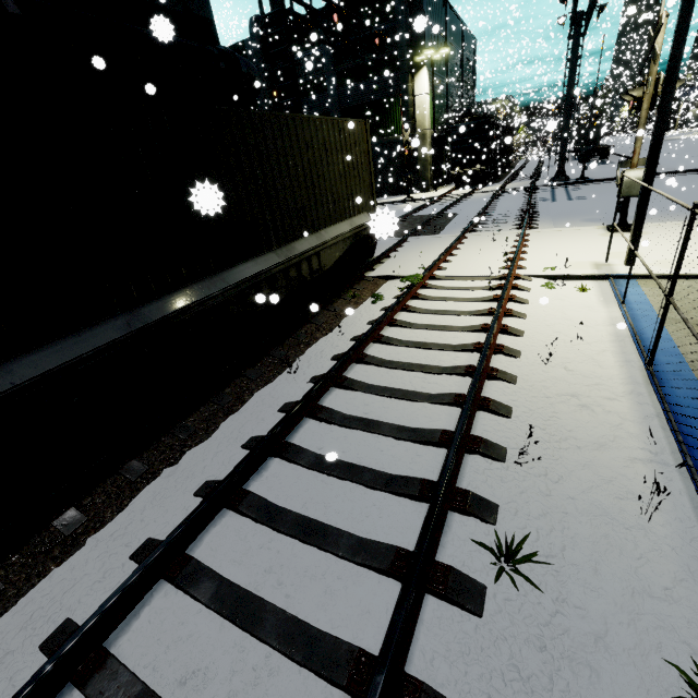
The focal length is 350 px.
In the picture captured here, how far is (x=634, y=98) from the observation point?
9.80m

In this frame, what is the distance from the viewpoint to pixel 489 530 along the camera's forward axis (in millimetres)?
3049

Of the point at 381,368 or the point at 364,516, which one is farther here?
the point at 381,368

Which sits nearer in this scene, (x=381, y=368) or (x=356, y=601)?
(x=356, y=601)

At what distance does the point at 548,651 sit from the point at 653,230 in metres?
12.5

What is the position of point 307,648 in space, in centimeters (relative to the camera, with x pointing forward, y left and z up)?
(245, 29, -210)

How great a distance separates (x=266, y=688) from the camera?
231cm

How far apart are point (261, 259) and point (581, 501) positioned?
602 cm

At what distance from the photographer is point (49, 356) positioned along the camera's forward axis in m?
3.81

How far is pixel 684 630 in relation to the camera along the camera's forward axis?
2.34 meters

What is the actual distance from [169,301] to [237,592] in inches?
151

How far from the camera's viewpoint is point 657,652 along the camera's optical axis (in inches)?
89.4

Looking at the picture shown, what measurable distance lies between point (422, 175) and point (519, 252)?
81.2 ft

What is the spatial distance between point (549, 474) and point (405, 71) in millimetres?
33105

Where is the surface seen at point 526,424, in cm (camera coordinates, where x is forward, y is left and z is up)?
(417, -212, -91)

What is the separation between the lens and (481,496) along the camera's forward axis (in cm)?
328

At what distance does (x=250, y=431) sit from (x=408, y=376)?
246cm

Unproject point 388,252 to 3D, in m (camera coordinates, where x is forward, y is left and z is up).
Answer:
(12.59, -1.44, 3.48)

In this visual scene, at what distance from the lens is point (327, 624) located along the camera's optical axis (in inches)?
102

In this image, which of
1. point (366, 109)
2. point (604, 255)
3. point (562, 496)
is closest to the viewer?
point (562, 496)

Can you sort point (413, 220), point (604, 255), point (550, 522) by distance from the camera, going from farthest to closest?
point (413, 220) → point (604, 255) → point (550, 522)

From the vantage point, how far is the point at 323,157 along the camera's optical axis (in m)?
8.35

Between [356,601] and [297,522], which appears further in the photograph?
[297,522]
